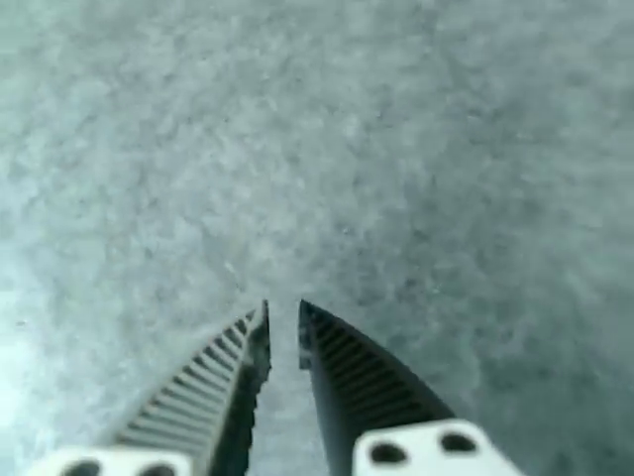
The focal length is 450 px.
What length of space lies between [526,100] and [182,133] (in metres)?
0.12

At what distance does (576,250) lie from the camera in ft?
0.42

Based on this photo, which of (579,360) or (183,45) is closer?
(579,360)

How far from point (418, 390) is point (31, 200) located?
0.16 m

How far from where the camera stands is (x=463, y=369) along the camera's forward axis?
0.13 meters

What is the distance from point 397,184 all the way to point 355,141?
0.067 feet

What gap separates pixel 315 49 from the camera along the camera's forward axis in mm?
158

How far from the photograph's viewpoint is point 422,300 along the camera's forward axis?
0.445 feet

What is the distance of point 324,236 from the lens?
145 mm

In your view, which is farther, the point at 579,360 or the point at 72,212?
the point at 72,212

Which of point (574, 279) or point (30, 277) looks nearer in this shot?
point (574, 279)

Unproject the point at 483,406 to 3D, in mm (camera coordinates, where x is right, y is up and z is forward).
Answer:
(50, -49, 127)

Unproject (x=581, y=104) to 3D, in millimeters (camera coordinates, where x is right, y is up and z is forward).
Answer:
(82, 38, 136)

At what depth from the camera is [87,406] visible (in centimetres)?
15.2

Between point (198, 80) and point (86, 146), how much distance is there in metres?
0.05

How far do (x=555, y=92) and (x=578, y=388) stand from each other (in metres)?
0.09

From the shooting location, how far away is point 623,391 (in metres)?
0.12

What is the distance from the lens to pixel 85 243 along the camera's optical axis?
16.2 centimetres

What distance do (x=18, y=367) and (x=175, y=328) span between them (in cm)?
6.1

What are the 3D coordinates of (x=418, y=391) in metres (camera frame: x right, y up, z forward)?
(0.022, -0.031, 0.089)

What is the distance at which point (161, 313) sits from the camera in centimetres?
15.2
